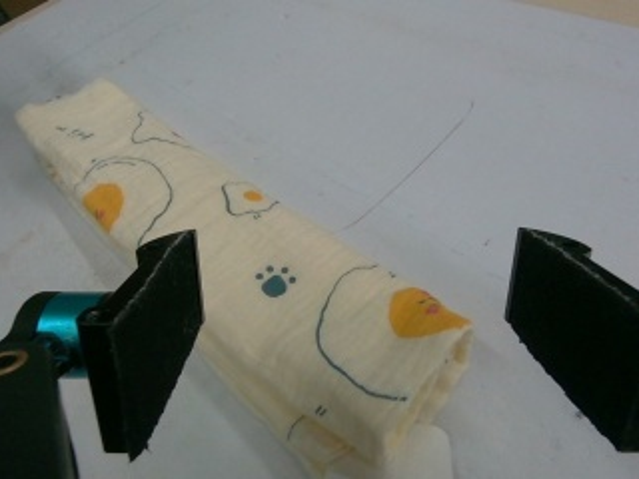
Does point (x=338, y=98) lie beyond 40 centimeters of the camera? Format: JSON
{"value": false}
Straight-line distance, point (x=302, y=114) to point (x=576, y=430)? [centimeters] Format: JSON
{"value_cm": 21.5}
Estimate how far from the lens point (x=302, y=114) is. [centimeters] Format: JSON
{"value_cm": 27.5}
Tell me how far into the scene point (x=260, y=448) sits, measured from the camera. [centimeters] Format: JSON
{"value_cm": 16.2}
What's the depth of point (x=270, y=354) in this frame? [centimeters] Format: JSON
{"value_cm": 15.5}
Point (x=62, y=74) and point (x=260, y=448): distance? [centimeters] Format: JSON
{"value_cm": 36.1}
